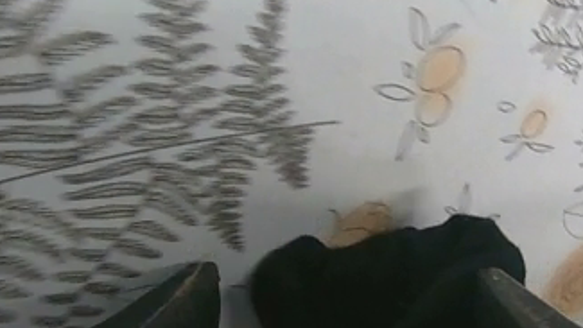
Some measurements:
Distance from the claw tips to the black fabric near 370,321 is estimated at 0.01 metres.
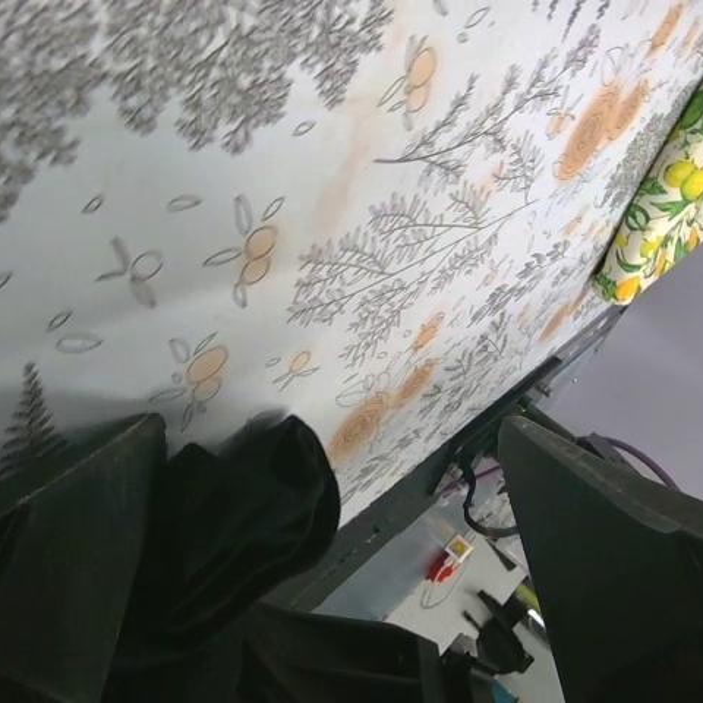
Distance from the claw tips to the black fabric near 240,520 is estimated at 0.03 metres.
